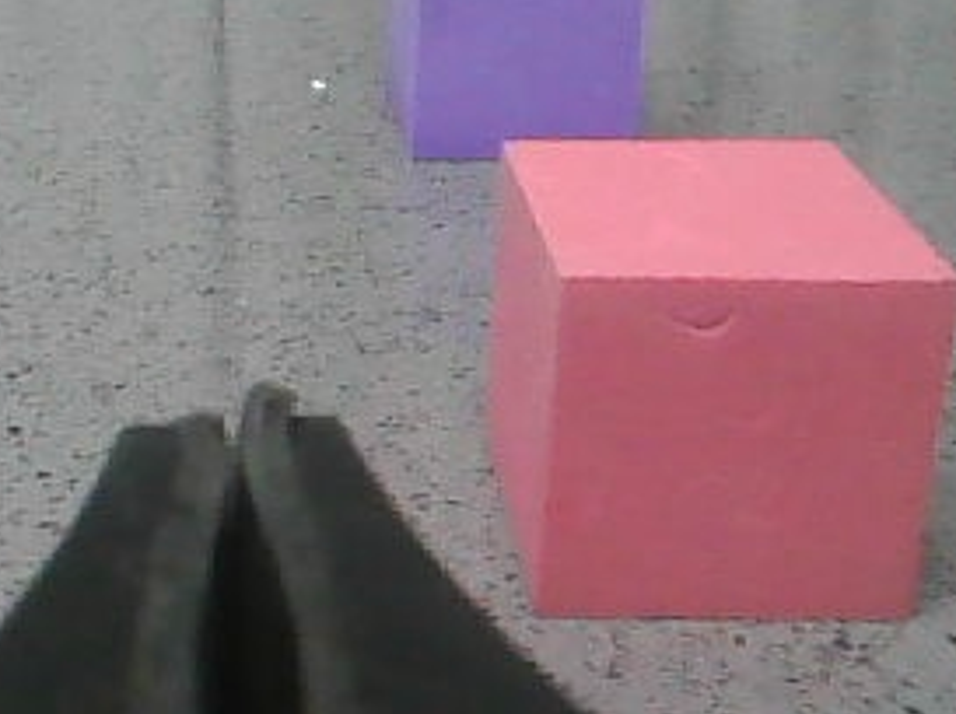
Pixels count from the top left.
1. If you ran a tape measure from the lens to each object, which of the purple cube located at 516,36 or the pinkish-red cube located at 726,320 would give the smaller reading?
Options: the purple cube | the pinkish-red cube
the pinkish-red cube
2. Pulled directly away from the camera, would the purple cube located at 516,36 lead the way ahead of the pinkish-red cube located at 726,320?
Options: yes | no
yes
